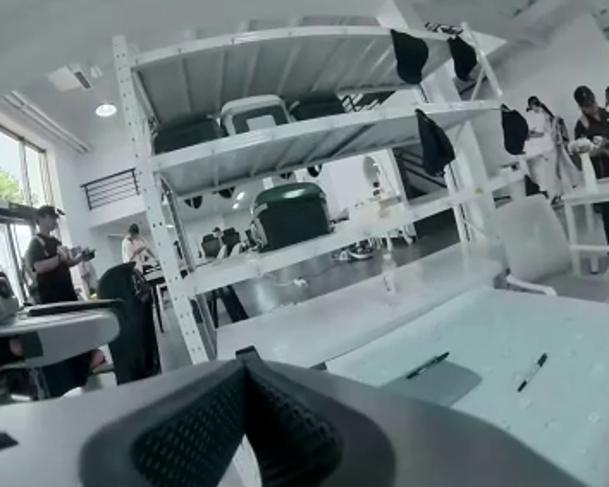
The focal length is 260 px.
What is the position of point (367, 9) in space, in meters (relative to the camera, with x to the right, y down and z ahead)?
(0.606, -1.896, 1.709)

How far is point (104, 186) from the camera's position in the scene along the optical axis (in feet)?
17.244

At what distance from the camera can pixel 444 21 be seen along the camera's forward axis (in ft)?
7.194

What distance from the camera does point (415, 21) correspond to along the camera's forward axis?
68.17 inches

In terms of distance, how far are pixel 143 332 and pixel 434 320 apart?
4.190 feet

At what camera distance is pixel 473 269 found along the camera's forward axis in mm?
1329

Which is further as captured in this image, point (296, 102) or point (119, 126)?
point (119, 126)

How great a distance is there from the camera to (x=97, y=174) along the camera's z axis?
5.140 m

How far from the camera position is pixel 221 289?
6.475 ft

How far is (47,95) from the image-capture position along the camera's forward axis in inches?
119.44

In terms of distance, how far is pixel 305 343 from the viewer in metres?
0.988

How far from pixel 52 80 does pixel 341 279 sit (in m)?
6.029

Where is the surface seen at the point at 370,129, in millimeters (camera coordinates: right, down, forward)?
(332, -540, 1202)

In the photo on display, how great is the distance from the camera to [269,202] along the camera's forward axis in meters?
0.988

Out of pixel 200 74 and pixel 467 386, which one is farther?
pixel 200 74

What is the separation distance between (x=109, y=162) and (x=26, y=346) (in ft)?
23.835

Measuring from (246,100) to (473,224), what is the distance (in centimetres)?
185.7

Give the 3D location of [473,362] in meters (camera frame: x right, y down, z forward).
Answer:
(0.451, 0.305, 0.613)

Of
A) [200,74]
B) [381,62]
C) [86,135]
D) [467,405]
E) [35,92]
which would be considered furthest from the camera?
[86,135]

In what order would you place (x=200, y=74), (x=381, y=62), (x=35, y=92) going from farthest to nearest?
(x=35, y=92) > (x=381, y=62) > (x=200, y=74)

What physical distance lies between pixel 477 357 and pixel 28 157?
7612 millimetres

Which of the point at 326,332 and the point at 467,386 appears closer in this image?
the point at 467,386

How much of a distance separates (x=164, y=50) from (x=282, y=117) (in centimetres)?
54.9
